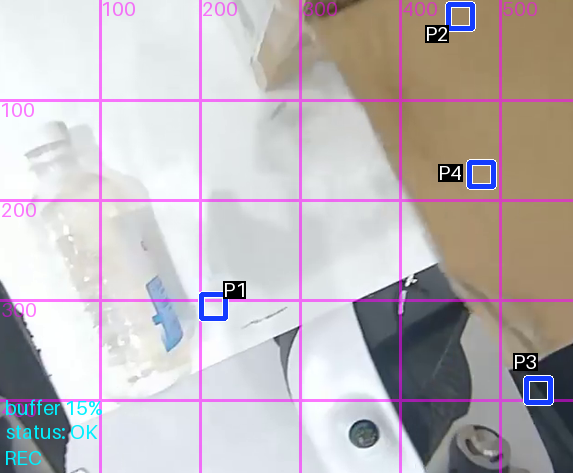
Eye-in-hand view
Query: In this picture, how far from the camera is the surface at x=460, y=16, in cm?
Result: approx. 14.5 cm
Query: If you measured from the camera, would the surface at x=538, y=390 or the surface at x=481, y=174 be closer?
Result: the surface at x=481, y=174
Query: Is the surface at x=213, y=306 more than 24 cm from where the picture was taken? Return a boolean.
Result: true
